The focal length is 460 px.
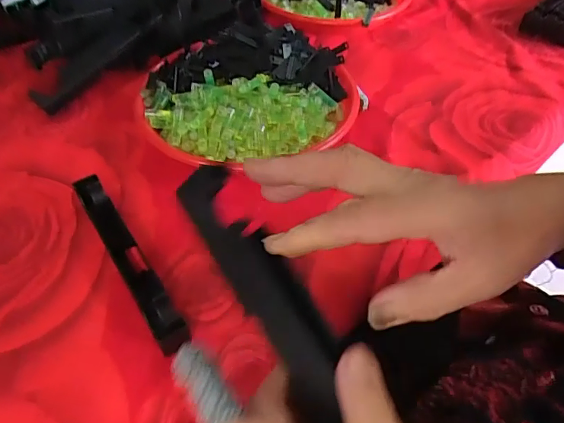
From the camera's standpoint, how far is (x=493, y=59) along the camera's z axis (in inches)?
25.51

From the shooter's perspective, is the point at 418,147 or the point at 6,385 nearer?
the point at 6,385

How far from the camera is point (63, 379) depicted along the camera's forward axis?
352 millimetres

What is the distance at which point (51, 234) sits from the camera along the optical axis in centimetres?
43.8

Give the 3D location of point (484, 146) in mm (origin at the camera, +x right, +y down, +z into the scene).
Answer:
(231, -74, 523)

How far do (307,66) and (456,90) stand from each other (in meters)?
0.218

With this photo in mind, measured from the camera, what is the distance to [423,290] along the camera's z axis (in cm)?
23.0

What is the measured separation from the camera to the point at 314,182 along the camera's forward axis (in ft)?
0.800

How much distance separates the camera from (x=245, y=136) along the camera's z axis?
1.599ft

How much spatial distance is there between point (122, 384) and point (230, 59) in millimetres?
353

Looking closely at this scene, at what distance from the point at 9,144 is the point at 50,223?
142 mm

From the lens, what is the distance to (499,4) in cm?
79.8

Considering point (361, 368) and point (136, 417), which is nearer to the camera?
point (361, 368)

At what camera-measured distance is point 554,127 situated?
0.569 metres

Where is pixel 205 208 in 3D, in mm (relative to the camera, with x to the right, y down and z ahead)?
(-40, -1, 238)

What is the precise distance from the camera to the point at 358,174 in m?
0.241

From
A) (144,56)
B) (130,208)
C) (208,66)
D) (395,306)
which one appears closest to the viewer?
(395,306)

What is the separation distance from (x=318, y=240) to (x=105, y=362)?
0.228 meters

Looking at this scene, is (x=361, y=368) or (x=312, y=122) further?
(x=312, y=122)

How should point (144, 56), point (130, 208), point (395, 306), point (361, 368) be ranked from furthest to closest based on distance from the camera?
point (144, 56), point (130, 208), point (395, 306), point (361, 368)

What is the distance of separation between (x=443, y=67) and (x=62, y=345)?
22.84 inches

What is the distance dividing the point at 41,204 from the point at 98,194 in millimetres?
67

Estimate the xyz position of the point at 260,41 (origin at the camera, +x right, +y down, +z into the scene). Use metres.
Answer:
(-0.025, -0.200, 0.539)
